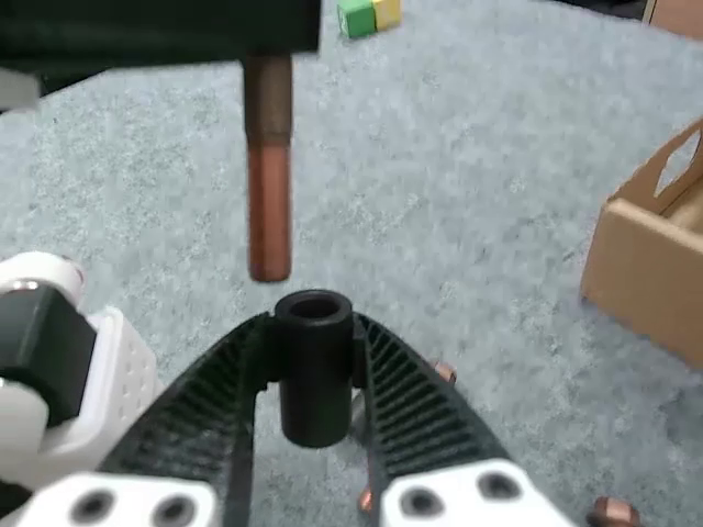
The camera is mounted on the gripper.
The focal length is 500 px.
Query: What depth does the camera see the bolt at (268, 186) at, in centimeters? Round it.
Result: approximately 11 cm
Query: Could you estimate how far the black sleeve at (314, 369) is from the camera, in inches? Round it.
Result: approximately 5 in
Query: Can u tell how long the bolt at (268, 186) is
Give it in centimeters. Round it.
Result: approximately 5 cm
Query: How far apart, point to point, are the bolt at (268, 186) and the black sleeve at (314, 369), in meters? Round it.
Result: approximately 0.05 m
